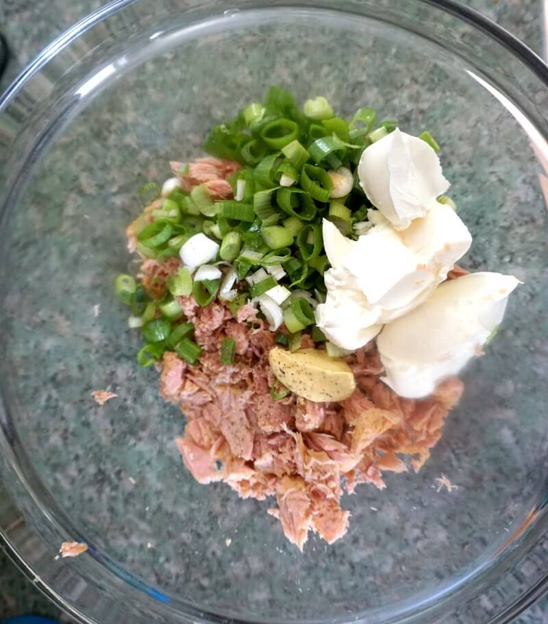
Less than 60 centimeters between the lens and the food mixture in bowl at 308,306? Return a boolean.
true
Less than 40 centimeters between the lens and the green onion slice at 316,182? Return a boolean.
true
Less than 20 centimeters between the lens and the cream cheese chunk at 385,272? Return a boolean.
false
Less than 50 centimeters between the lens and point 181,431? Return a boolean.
true
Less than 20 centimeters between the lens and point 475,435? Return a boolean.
false
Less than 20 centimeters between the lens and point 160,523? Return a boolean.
false
